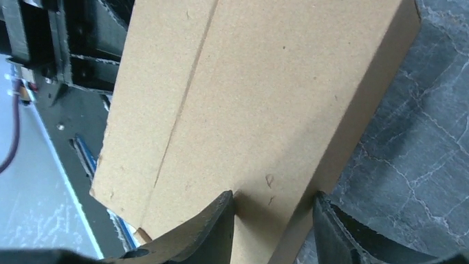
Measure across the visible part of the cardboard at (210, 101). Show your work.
Real size ≈ 14.4 cm
Edge pixels: (124, 55), (340, 171)
Size in pixels = √((340 - 124)² + (171 - 55)²) = 245 px
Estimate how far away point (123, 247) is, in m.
0.291
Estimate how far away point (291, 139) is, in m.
0.133
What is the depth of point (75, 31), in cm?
18.6
